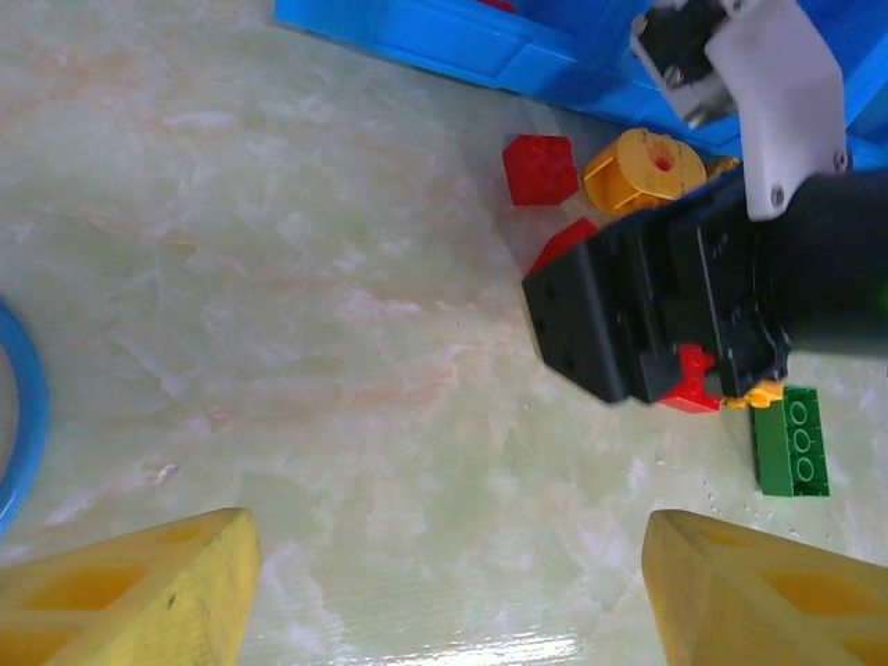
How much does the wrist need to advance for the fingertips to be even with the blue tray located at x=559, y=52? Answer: 8.8 inches
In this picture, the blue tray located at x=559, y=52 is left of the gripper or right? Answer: right
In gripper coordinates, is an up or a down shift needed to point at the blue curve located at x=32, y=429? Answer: down
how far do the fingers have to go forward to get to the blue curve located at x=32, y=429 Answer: 3.2 inches
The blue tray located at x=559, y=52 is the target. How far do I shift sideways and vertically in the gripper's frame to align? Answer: 2.0 inches right; 2.5 inches up
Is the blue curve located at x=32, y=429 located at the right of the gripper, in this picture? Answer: no
